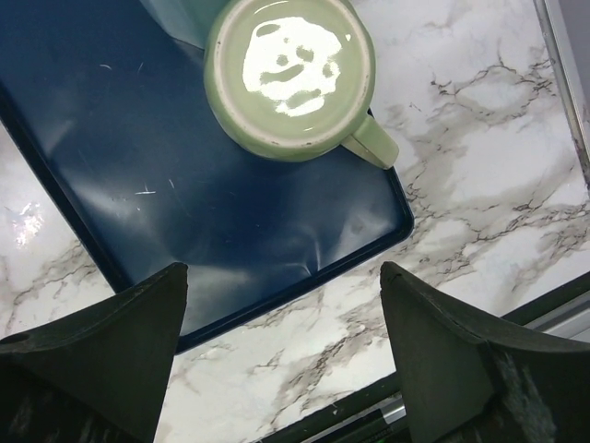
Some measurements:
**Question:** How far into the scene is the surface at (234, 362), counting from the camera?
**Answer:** That's 28.6 cm.

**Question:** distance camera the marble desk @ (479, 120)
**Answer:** Roughly 26.8 cm.

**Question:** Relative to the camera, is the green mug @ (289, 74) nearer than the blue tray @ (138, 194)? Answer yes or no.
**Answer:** yes

